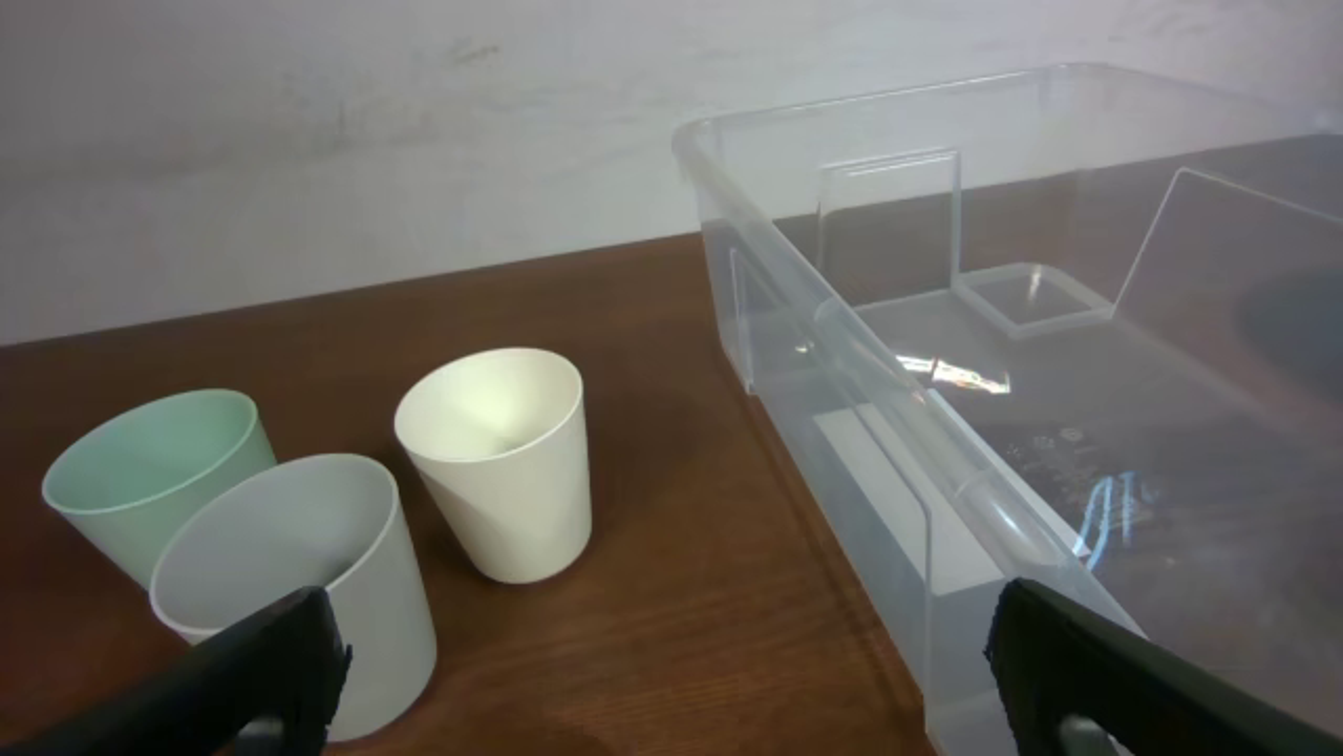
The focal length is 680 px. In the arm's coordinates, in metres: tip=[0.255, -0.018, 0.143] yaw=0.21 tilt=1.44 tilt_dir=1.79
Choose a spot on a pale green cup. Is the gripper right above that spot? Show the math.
Pale green cup: pixel (152, 465)
Spot straight below the gripper: below the image
Error right in the image ≈ -0.243 m
Error up in the image ≈ 0.169 m
Image right, in the arm's axes = (cos(yaw), sin(yaw)) = (cos(0.21), sin(0.21)) = (0.978, 0.208)
Image up, in the arm's axes = (-sin(yaw), cos(yaw)) = (-0.208, 0.978)
Move = error right × image right + error up × image up = -0.243 × (0.978, 0.208) + 0.169 × (-0.208, 0.978) = (-0.273, 0.115) m
Goal = tip + move = (0.255, -0.018) + (-0.273, 0.115) = (-0.018, 0.097) m
Length of the move = √((-0.273)² + 0.115²) = 0.296 m
Lined up (within 0.02 m)? 0.296 ≥ 0.02, so no
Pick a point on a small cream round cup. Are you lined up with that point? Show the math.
Small cream round cup: pixel (492, 431)
Spot straight below the gripper: below the image
Error right in the image ≈ -0.096 m
Error up in the image ≈ 0.193 m
Image right, in the arm's axes = (cos(yaw), sin(yaw)) = (cos(0.21), sin(0.21)) = (0.978, 0.208)
Image up, in the arm's axes = (-sin(yaw), cos(yaw)) = (-0.208, 0.978)
Move = error right × image right + error up × image up = -0.096 × (0.978, 0.208) + 0.193 × (-0.208, 0.978) = (-0.134, 0.169) m
Goal = tip + move = (0.255, -0.018) + (-0.134, 0.169) = (0.121, 0.151) m
Length of the move = √((-0.134)² + 0.169²) = 0.216 m
Lined up (within 0.02 m)? 0.216 ≥ 0.02, so no
